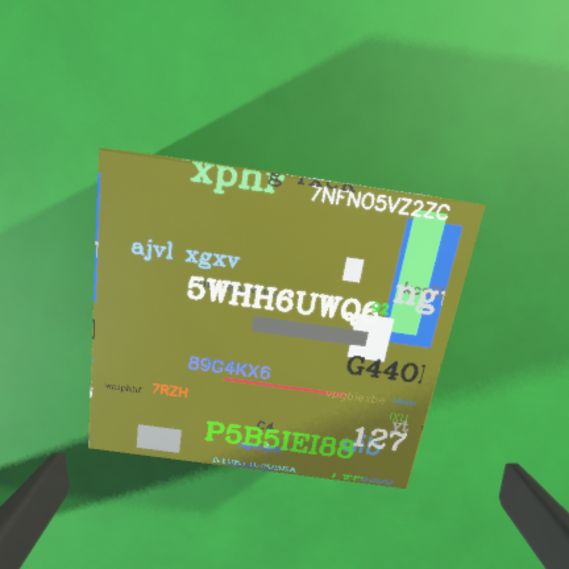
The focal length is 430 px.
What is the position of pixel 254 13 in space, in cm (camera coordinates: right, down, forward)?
(-1.6, -14.6, 23.0)

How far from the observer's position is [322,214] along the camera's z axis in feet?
0.58

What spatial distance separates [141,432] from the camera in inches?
7.97

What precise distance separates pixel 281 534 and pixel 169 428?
177 millimetres

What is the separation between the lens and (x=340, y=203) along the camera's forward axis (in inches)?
6.96

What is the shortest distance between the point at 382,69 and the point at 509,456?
0.27m

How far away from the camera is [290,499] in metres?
0.31

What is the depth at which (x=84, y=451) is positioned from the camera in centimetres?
29.8

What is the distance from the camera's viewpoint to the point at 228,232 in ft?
0.58

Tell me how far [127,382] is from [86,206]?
4.70 inches

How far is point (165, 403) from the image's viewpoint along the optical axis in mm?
199

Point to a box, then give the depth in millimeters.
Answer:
(270, 316), 189 millimeters

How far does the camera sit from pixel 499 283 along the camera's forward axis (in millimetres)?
275

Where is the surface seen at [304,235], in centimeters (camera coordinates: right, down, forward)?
(0.8, -2.1, 18.0)
